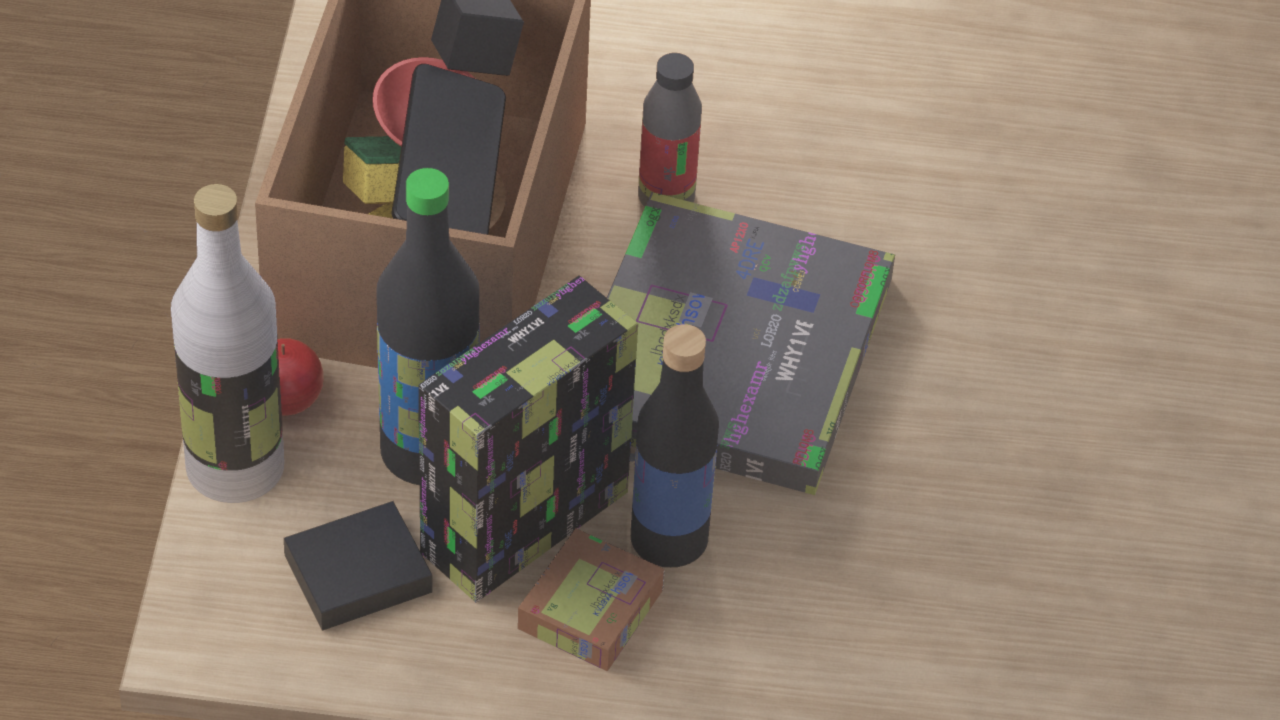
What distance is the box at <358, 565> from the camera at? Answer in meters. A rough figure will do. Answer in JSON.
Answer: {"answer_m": 2.6}
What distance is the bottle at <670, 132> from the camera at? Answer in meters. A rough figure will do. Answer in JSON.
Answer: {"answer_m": 2.8}
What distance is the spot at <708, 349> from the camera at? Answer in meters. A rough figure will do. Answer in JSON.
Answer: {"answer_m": 2.8}
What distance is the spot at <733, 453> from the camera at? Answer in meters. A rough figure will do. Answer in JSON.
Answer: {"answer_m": 2.7}
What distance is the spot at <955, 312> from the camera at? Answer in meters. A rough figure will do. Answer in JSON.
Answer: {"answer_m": 2.9}
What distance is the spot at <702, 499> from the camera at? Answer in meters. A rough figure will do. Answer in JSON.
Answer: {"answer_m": 2.6}
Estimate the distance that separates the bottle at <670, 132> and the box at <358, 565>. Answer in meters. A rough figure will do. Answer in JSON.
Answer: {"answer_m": 0.5}
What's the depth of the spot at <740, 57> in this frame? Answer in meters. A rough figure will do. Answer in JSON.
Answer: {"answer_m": 3.0}
